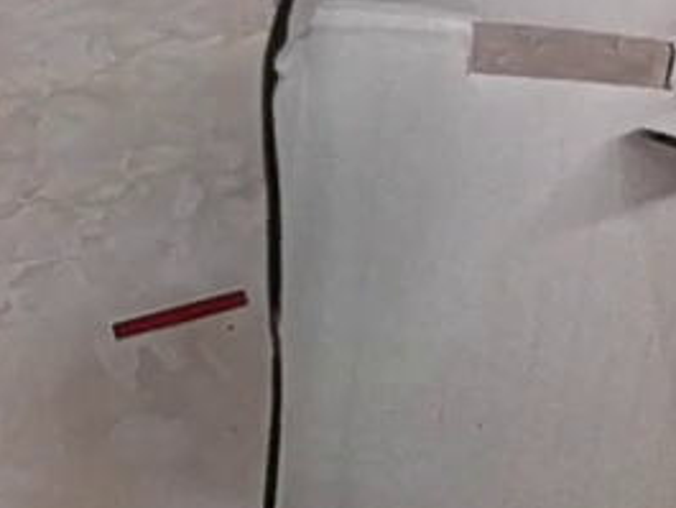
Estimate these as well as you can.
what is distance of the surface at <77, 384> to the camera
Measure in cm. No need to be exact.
21 cm
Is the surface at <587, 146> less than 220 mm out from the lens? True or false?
true
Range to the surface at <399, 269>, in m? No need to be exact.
0.10 m
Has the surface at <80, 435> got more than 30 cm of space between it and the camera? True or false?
false
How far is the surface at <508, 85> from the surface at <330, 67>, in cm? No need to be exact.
2 cm
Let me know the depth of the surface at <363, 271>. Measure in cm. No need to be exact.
10 cm
